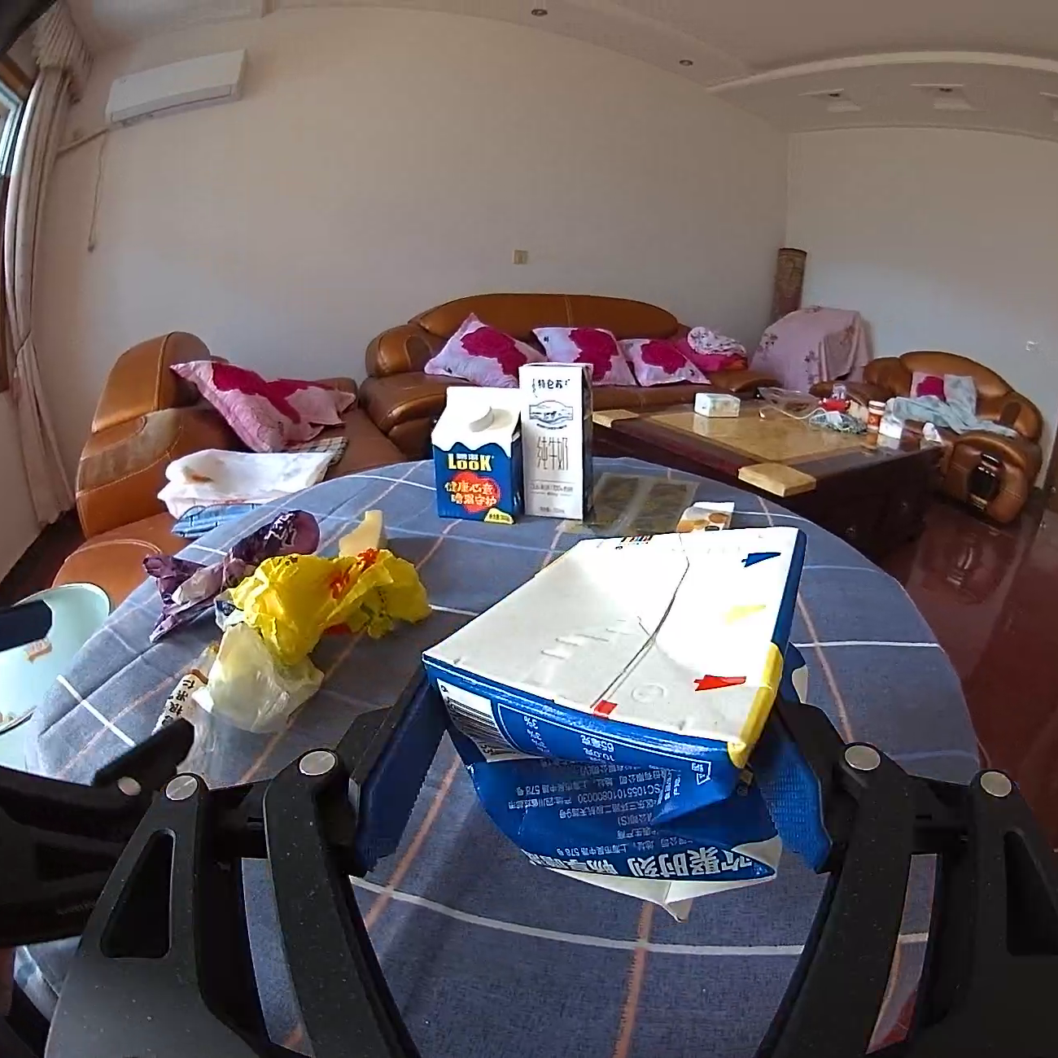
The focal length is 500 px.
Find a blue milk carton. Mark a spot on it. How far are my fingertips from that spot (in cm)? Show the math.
Where the fingertips would meet: pixel (587, 672), depth: about 12.9 cm
Blue milk carton: pixel (474, 435), depth: about 39.0 cm
Ahead = object depth - fingertip depth = 39.0 - 12.9 = 26.1 cm
Right of the fingertips: about -8.7 cm
Down from the fingertips: about -11.5 cm
Total distance = sqrt(ahead^2 + right^2 + down^2) = sqrt(26.1^2 + (-8.7)^2 + (-11.5)^2) = 29.8 cm
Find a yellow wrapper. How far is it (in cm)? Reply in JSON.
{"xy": [294, 596], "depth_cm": 21.2}
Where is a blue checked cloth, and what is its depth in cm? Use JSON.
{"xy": [501, 956], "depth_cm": 11.3}
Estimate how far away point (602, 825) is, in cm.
9.4
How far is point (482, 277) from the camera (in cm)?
255.5
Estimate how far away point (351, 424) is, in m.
1.745
